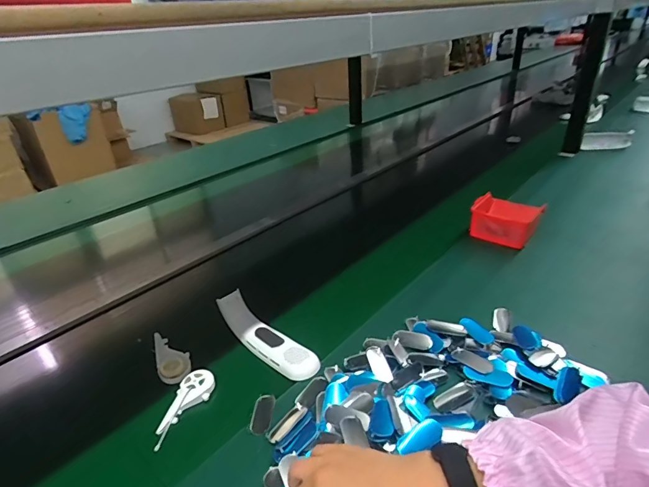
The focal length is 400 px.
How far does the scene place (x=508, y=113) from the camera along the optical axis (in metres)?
2.197

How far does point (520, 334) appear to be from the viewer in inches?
22.52

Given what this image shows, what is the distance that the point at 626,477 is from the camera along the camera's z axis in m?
0.290

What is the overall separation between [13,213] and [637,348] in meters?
2.408

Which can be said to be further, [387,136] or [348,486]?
[387,136]

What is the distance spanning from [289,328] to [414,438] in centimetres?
109.3

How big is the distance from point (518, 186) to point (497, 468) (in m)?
1.176

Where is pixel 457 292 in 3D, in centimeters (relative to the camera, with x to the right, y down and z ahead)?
(28.8, 10.5, 86.0)

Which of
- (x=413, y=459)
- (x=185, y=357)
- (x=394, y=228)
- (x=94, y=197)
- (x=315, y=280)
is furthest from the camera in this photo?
(x=94, y=197)

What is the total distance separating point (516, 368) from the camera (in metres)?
0.518

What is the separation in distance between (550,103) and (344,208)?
1.090m

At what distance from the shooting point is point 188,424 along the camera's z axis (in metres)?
0.513

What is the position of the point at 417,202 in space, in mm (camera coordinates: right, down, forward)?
(394, -175, 1687)

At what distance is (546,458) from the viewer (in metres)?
0.297

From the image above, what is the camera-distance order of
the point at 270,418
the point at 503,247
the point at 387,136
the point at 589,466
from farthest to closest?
the point at 387,136
the point at 503,247
the point at 270,418
the point at 589,466

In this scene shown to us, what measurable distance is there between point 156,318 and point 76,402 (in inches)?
19.42

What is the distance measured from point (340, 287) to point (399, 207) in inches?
19.09

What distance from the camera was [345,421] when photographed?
1.508ft

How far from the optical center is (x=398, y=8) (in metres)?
0.508

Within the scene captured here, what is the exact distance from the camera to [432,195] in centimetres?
163.5

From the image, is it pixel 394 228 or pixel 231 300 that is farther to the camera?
pixel 394 228

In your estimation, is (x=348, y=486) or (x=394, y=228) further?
(x=394, y=228)

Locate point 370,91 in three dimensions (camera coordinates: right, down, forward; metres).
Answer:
(0.282, -0.929, 2.425)
